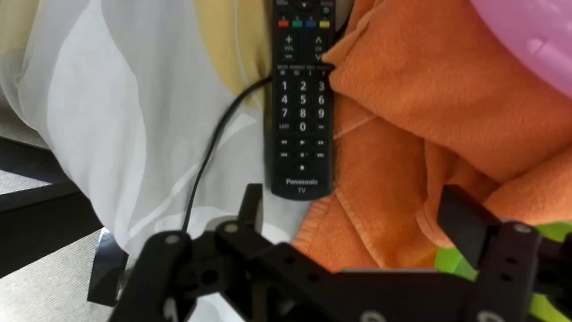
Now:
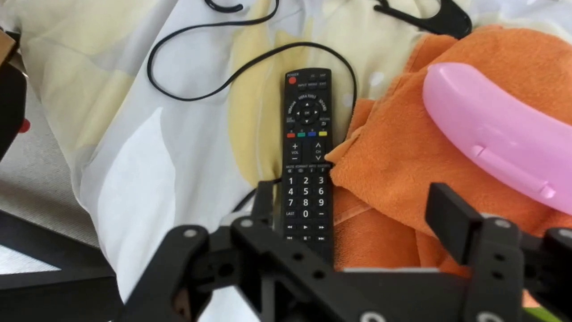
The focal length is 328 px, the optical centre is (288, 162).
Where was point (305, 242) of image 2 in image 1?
[302, 159]
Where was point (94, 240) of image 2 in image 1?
hidden
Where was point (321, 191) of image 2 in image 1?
[321, 100]
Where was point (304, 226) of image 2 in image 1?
[301, 141]
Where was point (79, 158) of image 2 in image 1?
[6, 69]
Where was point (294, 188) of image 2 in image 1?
[289, 96]
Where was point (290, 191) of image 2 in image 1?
[284, 99]
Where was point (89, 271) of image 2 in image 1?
[67, 186]
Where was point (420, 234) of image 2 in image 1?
[430, 144]
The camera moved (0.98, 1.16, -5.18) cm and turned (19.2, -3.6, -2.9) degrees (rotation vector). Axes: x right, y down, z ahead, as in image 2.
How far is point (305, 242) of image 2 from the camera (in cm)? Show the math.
Same point in image 1: (302, 159)
Lens distortion: small
Corrected for the turn = (302, 159) rotated by (-19.2, 3.6, 2.9) degrees = (322, 274)
Shift in y = 274 - 242 = 32 px
Pixels from centre = 274 - 162 = 112 px
Depth = (focal length · move down - pixels from centre · move ahead) / shift = (328 · 1.16 - 112 · (-5.18)) / 32 = (380.48 - (-580.16)) / 32 = 960.64 / 32 = 30.0 cm
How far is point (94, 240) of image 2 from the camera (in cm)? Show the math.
Same point in image 1: hidden, so can't triangulate
Depth by eye ≈ 101.6 cm
